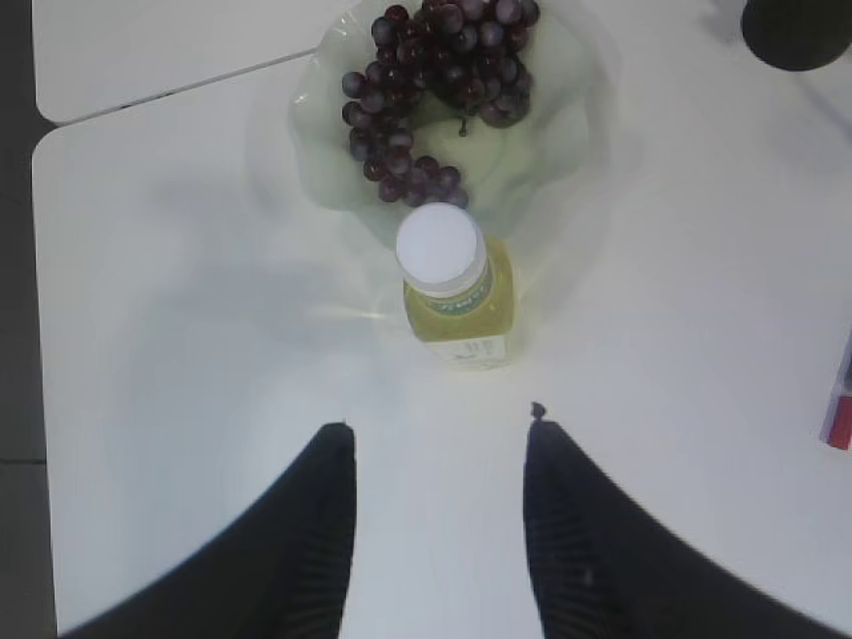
With the dark grape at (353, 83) as the destination, does the bottle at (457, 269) travel closer to the camera or farther from the camera?
[A] farther
[B] closer
Answer: A
State whether the fingertips appear to the right or left of the dark grape in the image.
[A] right
[B] left
Answer: A
If the bottle were slid to the dark grape, which way would it move in the image, down or up?
[A] down
[B] up
Answer: B
